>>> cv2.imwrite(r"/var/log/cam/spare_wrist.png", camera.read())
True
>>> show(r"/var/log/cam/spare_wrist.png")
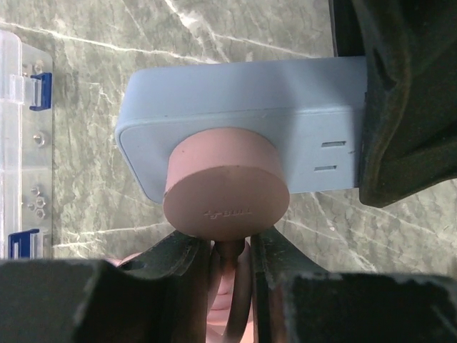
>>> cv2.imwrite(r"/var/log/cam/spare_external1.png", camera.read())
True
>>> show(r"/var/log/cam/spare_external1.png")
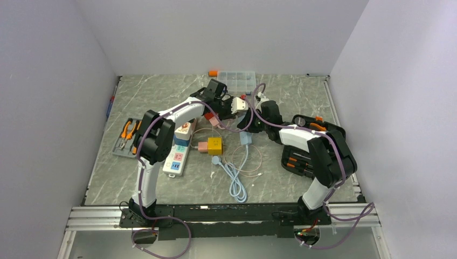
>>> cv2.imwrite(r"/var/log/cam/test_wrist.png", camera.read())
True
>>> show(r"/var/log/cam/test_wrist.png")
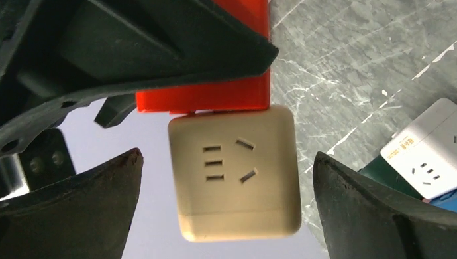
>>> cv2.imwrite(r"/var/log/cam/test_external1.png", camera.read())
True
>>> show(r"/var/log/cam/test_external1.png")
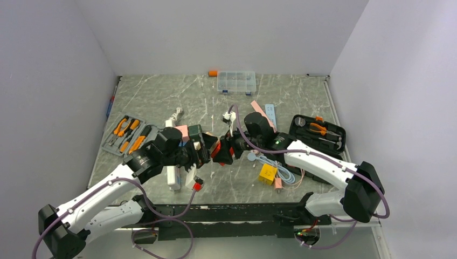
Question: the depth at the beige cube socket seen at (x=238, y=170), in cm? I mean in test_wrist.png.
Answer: 12.4 cm

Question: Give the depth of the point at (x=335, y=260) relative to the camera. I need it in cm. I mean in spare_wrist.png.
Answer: 19.8 cm

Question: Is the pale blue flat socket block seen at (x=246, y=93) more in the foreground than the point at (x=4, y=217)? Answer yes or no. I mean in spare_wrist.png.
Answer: yes

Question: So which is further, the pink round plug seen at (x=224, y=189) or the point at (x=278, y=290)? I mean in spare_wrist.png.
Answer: the pink round plug seen at (x=224, y=189)

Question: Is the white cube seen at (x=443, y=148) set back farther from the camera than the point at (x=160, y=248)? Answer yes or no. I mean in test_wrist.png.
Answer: no

